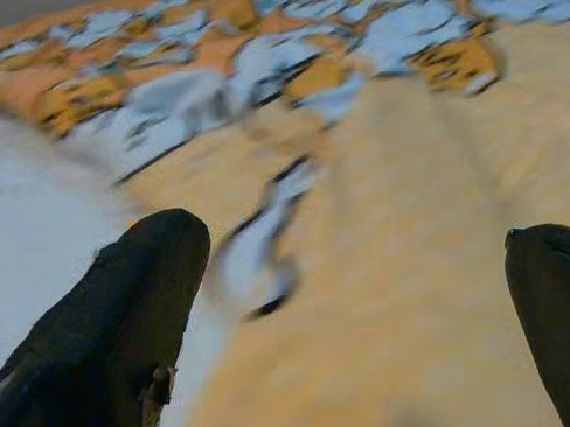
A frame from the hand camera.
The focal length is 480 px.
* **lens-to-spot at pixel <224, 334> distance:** 277 millimeters
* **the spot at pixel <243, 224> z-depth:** 320 millimeters
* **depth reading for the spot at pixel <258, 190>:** 341 millimeters
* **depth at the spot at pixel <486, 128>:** 372 millimeters
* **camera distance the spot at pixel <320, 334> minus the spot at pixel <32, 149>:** -329 millimeters
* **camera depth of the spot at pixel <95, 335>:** 62 millimeters
